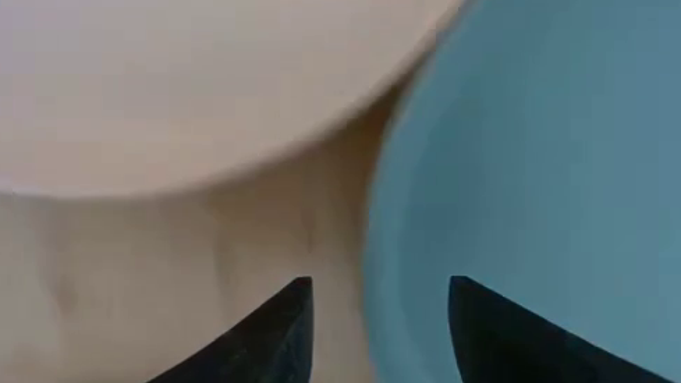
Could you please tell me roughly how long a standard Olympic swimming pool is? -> About 50 metres.
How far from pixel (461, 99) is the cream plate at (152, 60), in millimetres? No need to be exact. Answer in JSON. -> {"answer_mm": 73}
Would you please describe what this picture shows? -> Two dark gripper fingers are over a light wood-look surface, with a rounded blue object on the right and a rounded cream-coloured object at the upper left.
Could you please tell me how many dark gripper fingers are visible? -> Two gripper fingers.
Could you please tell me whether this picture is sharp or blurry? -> The picture is rather blurry, with soft edges and little fine detail.
